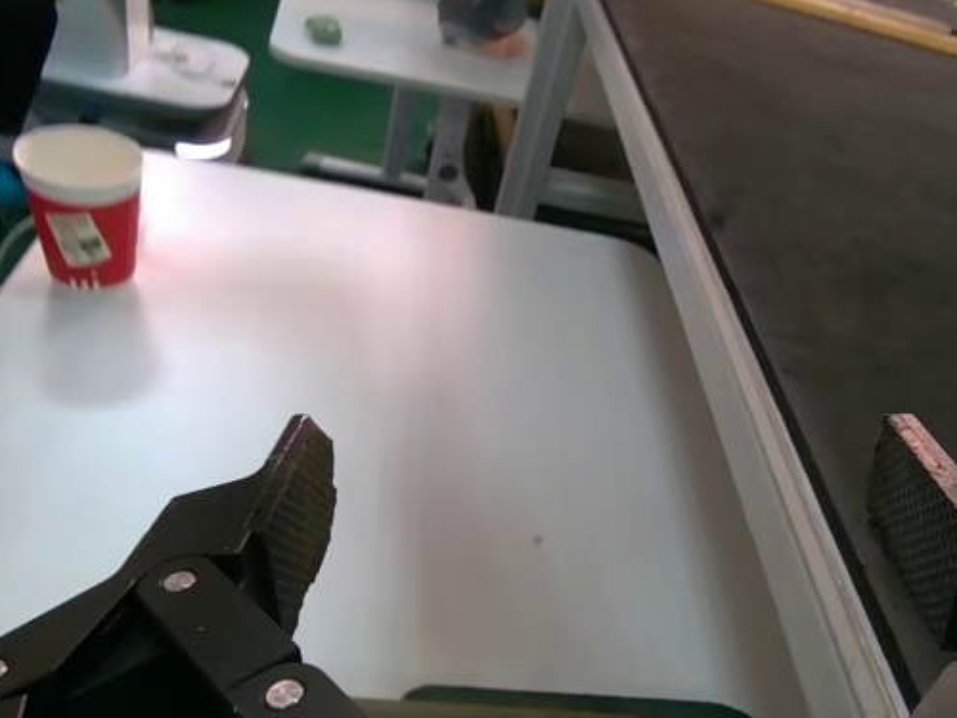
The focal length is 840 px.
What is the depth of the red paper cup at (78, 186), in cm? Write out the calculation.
True span ≈ 12.1 cm
Endpoints: (78, 125), (78, 286)
Span in the image = 286 - 125 = 161 px
Depth = focal length × true span / span in the image = 840 × 12.1 / 161 = 63.1 cm
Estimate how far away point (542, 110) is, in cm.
107.4
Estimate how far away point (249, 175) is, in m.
0.85
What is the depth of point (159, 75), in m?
2.05
